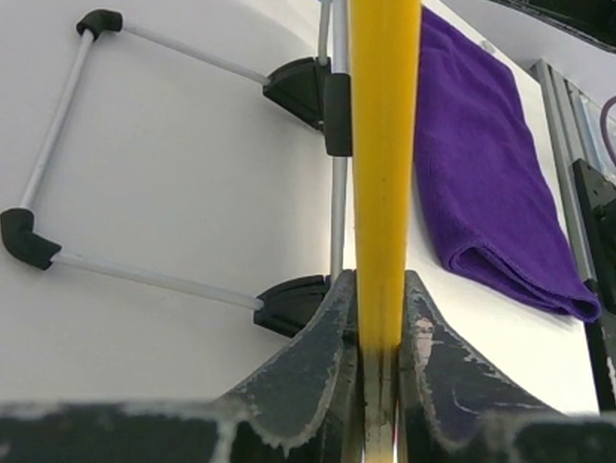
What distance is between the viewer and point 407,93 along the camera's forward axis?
69 millimetres

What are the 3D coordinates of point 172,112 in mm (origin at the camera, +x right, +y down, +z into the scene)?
(-67, -60, 333)

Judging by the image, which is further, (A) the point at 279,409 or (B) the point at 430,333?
(B) the point at 430,333

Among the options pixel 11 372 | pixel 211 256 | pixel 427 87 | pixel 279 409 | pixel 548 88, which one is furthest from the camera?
pixel 548 88

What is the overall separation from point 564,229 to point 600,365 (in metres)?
0.13

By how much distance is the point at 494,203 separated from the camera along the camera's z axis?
0.44m

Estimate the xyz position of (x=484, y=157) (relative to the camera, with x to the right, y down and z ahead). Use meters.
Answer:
(0.133, -0.056, 0.472)

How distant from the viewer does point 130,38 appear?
34.8 cm

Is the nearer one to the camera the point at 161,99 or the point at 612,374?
the point at 161,99

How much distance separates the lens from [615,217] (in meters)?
0.54

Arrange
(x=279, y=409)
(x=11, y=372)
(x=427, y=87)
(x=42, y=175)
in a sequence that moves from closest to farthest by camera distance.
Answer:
(x=279, y=409) → (x=11, y=372) → (x=42, y=175) → (x=427, y=87)

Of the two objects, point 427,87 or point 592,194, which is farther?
point 592,194

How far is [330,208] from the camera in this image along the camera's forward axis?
0.36 metres

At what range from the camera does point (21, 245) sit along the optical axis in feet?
0.79

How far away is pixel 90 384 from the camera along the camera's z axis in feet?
0.76

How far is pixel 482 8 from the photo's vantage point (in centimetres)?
73.7

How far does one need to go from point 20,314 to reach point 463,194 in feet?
0.91

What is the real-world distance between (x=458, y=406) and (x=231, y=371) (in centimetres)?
20.3

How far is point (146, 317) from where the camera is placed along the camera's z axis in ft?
0.85

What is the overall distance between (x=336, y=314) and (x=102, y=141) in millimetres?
217

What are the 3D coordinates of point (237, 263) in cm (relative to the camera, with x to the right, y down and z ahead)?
(-3.1, 1.4, 30.1)

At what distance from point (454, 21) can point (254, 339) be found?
50.0 centimetres

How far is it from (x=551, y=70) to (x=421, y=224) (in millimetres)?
471
